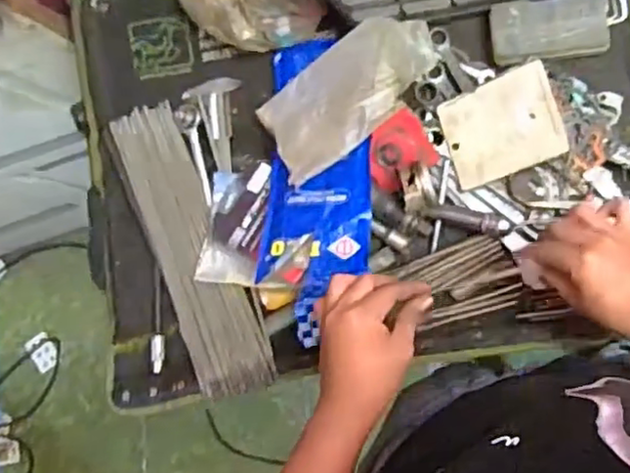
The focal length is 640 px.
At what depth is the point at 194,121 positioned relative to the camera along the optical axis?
0.802 meters

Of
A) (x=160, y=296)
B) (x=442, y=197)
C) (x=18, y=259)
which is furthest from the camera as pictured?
(x=18, y=259)

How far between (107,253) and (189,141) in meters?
0.160

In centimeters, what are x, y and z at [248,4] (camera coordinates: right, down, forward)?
(-6.2, -25.0, 73.0)

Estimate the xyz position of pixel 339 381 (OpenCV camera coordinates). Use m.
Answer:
(0.025, 0.121, 0.543)

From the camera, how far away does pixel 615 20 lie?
2.154 feet

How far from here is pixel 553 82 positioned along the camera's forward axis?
0.656 meters

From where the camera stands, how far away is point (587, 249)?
51.0 centimetres

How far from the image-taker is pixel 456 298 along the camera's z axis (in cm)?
68.1

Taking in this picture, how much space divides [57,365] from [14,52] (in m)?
1.024

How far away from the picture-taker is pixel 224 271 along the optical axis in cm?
75.2

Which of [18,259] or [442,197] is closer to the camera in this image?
[442,197]

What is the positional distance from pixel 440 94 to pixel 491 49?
0.080 m

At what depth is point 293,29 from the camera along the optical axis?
748mm

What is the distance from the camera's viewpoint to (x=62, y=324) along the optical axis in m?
1.697

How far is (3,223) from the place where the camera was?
1599mm

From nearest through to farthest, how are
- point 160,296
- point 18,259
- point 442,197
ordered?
1. point 442,197
2. point 160,296
3. point 18,259

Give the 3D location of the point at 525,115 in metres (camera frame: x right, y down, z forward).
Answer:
(0.217, -0.125, 0.628)

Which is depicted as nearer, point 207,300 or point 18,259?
point 207,300

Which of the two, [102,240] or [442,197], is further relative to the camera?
[102,240]

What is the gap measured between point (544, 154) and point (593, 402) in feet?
1.011

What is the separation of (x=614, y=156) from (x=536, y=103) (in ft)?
0.351

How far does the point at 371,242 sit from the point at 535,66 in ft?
0.851
